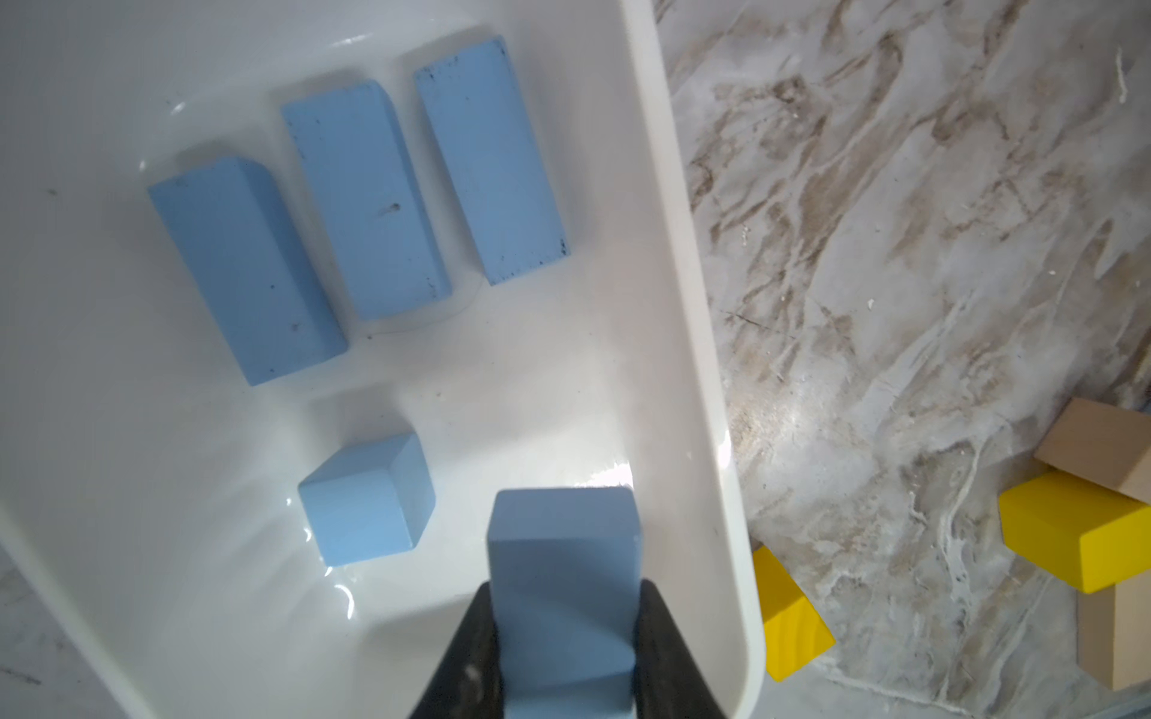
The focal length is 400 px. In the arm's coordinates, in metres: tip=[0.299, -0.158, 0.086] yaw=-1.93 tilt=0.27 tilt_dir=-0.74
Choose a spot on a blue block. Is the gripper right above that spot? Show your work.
Blue block: pixel (222, 208)
Where the gripper would land: (569, 597)
Offset right in the image ≈ -0.096 m
Offset up in the image ≈ 0.089 m
Image right, in the arm's axes = (cos(yaw), sin(yaw)) = (cos(-1.93), sin(-1.93)) = (-0.352, -0.936)
Image up, in the arm's axes = (-sin(yaw), cos(yaw)) = (0.936, -0.352)
Move = offset right * image right + offset up * image up = -0.096 * (-0.352, -0.936) + 0.089 * (0.936, -0.352) = (0.117, 0.059) m
Target = tip + move = (0.299, -0.158) + (0.117, 0.059) = (0.416, -0.099) m
Length of the move = sqrt(0.117^2 + 0.059^2) = 0.131 m
Lined up (within 0.02 m)? 0.131 >= 0.02, so no
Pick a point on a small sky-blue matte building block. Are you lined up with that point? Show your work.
Small sky-blue matte building block: pixel (369, 495)
Where the gripper would land: (569, 597)
Offset right in the image ≈ -0.061 m
Offset up in the image ≈ 0.005 m
Image right, in the arm's axes = (cos(yaw), sin(yaw)) = (cos(-1.93), sin(-1.93)) = (-0.352, -0.936)
Image up, in the arm's axes = (-sin(yaw), cos(yaw)) = (0.936, -0.352)
Move = offset right * image right + offset up * image up = -0.061 * (-0.352, -0.936) + 0.005 * (0.936, -0.352) = (0.026, 0.055) m
Target = tip + move = (0.299, -0.158) + (0.026, 0.055) = (0.325, -0.103) m
Length of the move = sqrt(0.026^2 + 0.055^2) = 0.061 m
Lined up (within 0.02 m)? 0.061 >= 0.02, so no
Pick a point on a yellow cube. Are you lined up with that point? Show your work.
Yellow cube: pixel (797, 635)
Where the gripper would land: (569, 597)
Offset right in the image ≈ 0.093 m
Offset up in the image ≈ -0.061 m
Image right, in the arm's axes = (cos(yaw), sin(yaw)) = (cos(-1.93), sin(-1.93)) = (-0.352, -0.936)
Image up, in the arm's axes = (-sin(yaw), cos(yaw)) = (0.936, -0.352)
Move = offset right * image right + offset up * image up = 0.093 * (-0.352, -0.936) + (-0.061) * (0.936, -0.352) = (-0.090, -0.066) m
Target = tip + move = (0.299, -0.158) + (-0.090, -0.066) = (0.209, -0.224) m
Length of the move = sqrt((-0.090)^2 + (-0.066)^2) = 0.112 m
Lined up (within 0.02 m)? 0.112 >= 0.02, so no
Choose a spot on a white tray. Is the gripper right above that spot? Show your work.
White tray: pixel (549, 378)
Where the gripper would land: (569, 597)
Offset right in the image ≈ -0.001 m
Offset up in the image ≈ 0.034 m
Image right, in the arm's axes = (cos(yaw), sin(yaw)) = (cos(-1.93), sin(-1.93)) = (-0.352, -0.936)
Image up, in the arm's axes = (-sin(yaw), cos(yaw)) = (0.936, -0.352)
Move = offset right * image right + offset up * image up = -0.001 * (-0.352, -0.936) + 0.034 * (0.936, -0.352) = (0.032, -0.011) m
Target = tip + move = (0.299, -0.158) + (0.032, -0.011) = (0.331, -0.169) m
Length of the move = sqrt(0.032^2 + (-0.011)^2) = 0.034 m
Lined up (within 0.02 m)? 0.034 >= 0.02, so no
